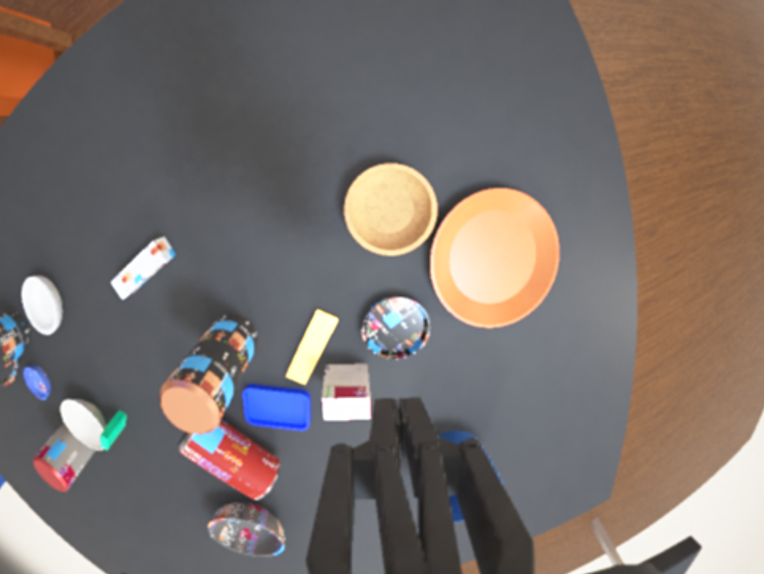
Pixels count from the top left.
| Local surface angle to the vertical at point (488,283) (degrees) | 90 |
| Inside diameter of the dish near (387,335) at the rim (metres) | 0.066 |
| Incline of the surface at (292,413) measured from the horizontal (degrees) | 0 |
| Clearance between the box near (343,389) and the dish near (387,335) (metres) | 0.021 |
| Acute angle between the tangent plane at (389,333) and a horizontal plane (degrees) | 0 |
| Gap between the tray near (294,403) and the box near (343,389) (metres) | 0.026 |
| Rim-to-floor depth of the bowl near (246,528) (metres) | 0.045 |
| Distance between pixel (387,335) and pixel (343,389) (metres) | 0.074 |
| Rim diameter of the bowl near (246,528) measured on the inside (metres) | 0.119 |
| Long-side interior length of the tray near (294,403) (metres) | 0.074 |
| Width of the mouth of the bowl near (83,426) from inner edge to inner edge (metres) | 0.091 |
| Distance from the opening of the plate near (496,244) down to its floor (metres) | 0.012 |
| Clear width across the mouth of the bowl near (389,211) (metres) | 0.073 |
